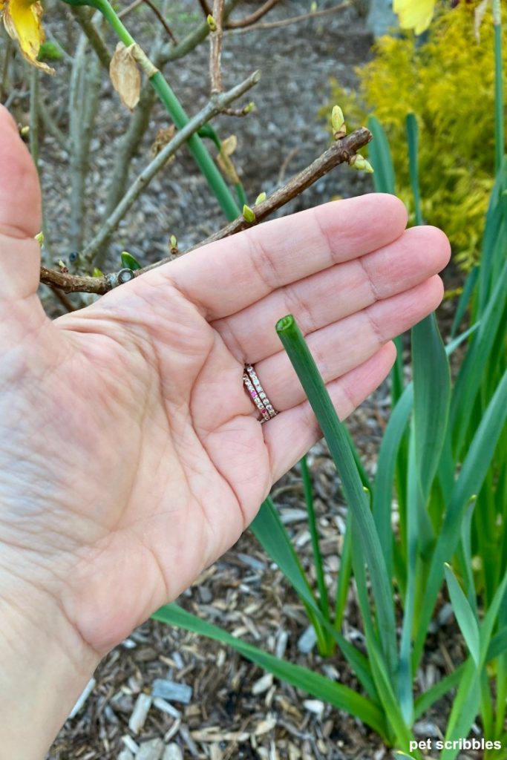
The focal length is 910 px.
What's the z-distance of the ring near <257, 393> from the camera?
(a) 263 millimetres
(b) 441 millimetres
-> a
